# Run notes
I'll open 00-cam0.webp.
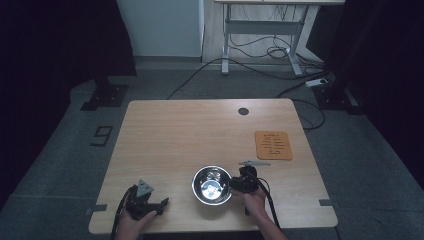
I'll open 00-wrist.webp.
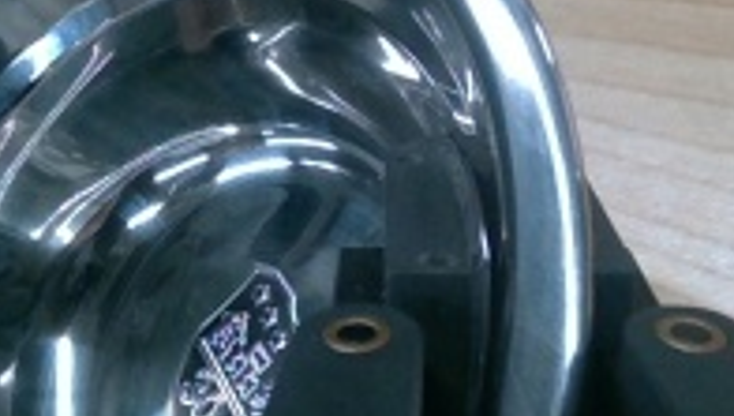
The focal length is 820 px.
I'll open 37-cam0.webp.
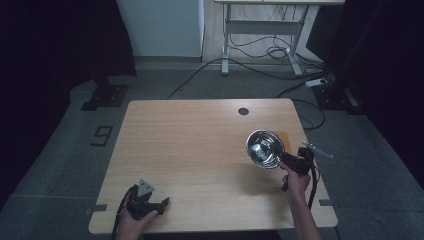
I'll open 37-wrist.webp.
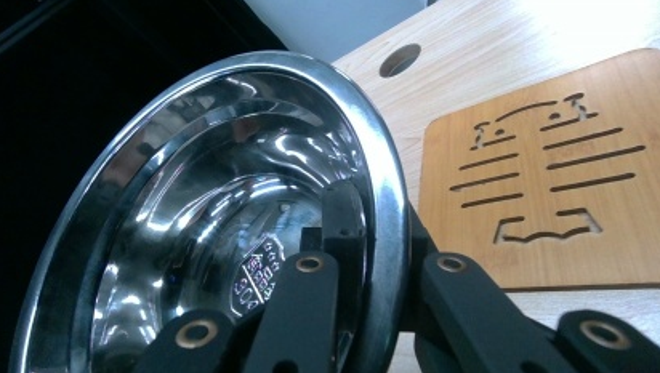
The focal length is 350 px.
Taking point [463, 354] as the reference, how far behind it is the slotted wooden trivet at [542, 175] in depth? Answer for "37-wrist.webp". 13.6 cm.
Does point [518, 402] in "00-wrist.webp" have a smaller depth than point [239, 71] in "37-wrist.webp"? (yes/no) Yes.
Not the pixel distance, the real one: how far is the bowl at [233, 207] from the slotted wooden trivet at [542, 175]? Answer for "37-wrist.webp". 17.0 cm.
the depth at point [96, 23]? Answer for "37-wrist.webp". 127.7 cm.
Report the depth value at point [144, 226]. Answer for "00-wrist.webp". 18.5 cm.
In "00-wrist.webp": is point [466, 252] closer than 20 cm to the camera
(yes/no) Yes.
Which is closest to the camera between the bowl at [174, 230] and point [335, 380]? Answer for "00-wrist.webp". Point [335, 380].
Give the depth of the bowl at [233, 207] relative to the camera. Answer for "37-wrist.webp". 19.0 cm.
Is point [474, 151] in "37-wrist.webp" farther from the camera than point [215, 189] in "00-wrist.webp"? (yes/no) Yes.
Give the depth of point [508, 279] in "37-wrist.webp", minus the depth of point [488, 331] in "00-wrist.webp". 9.1 cm.
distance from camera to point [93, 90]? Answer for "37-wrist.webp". 118.0 cm.
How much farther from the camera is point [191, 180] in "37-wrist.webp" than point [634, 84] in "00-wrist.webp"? 4.0 cm.
